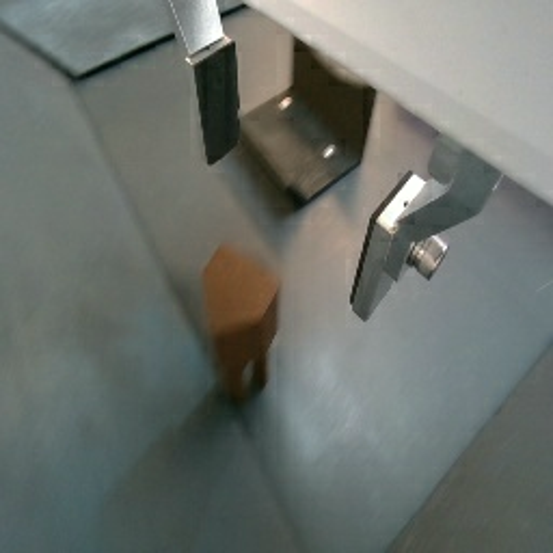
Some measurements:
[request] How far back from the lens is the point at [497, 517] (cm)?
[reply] Around 19.2 cm.
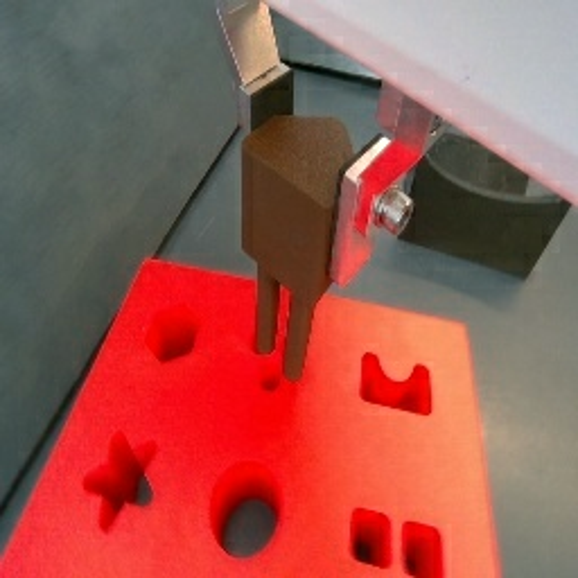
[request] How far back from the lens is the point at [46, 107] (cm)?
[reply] Around 27.5 cm.
